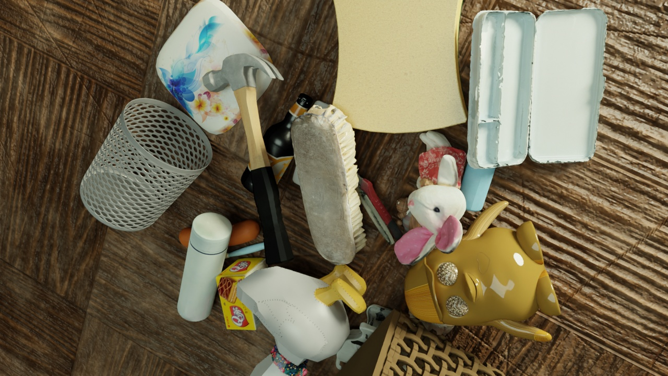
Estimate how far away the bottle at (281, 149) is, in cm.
78.1
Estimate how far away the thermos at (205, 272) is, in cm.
85.5
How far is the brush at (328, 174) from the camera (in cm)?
73.2
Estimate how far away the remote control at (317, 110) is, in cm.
78.7
